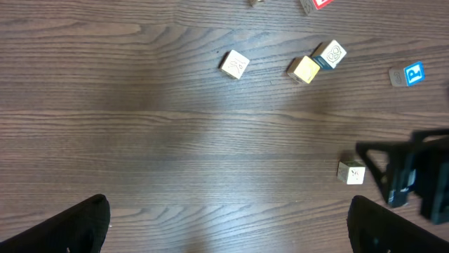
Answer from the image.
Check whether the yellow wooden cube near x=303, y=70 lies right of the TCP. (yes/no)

Yes

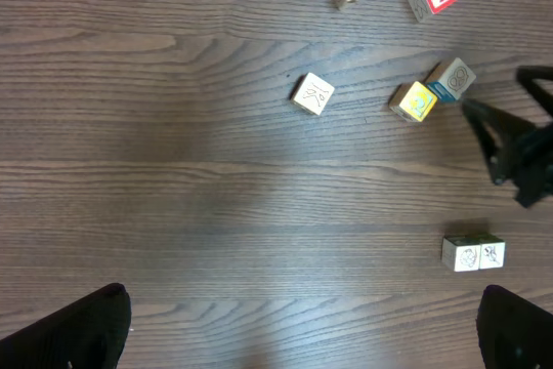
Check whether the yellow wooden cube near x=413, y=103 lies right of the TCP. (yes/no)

Yes

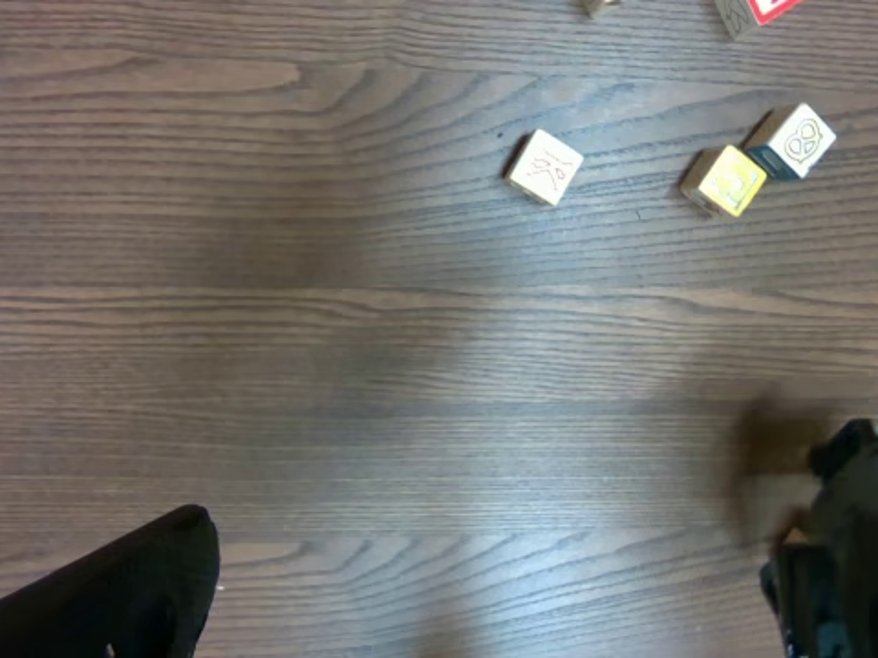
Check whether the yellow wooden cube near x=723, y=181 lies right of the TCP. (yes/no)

Yes

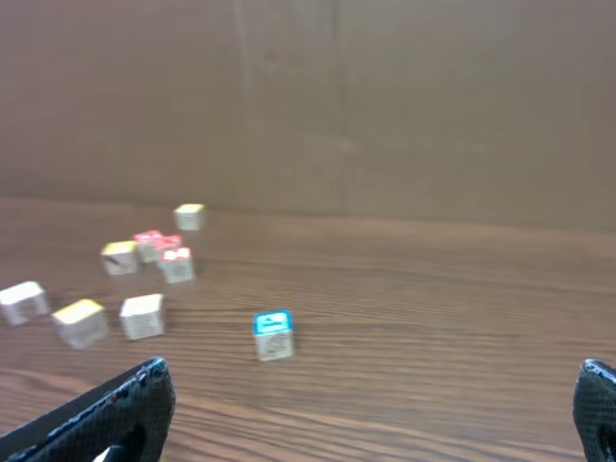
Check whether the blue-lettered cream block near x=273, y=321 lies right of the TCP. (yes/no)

No

